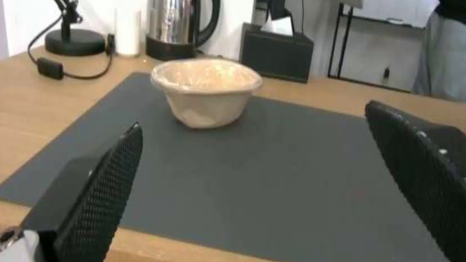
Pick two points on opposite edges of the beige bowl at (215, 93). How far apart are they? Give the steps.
Actual size ≈ 14.8 cm
Endpoints: (163, 93), (252, 93)
Size in pixels = 252 - 163 = 89 px
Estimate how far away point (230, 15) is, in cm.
88.0
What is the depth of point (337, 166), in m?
0.439
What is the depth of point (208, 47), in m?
0.913
